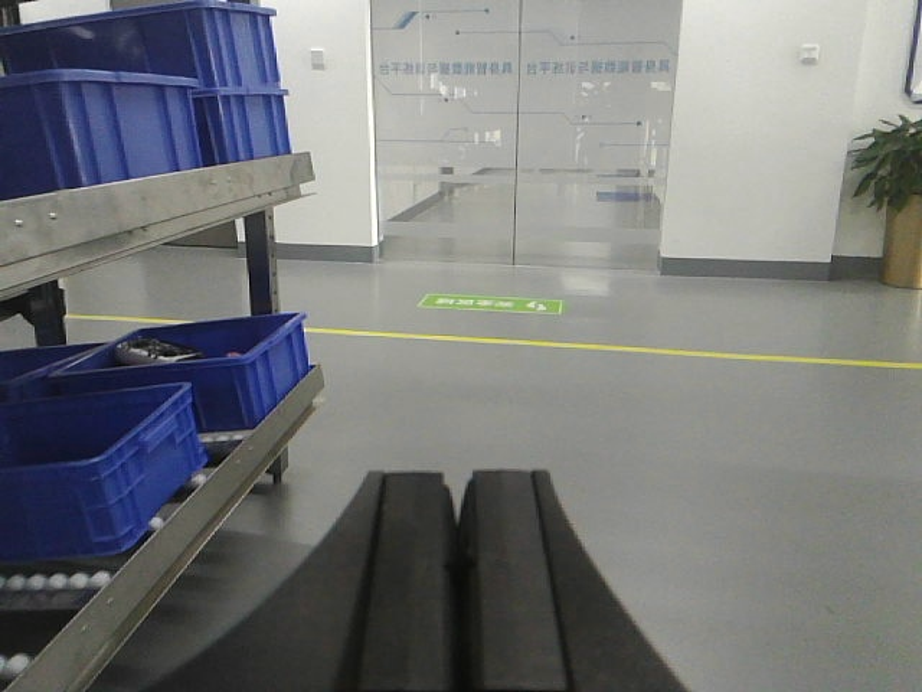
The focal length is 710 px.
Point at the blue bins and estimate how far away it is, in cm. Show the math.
Position in the image: (202, 368)
Edge pixels: (60, 392), (310, 367)
Size in the image = √((310 − 60)² + (392 − 367)²) = 251 px
Actual size ≈ 56.3 cm
Distance = focal length × actual size ÷ size in the image = 710 × 56.3 ÷ 251 = 159.3 cm
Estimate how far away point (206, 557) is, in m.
1.69
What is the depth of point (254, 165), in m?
1.54
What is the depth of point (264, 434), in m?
1.60
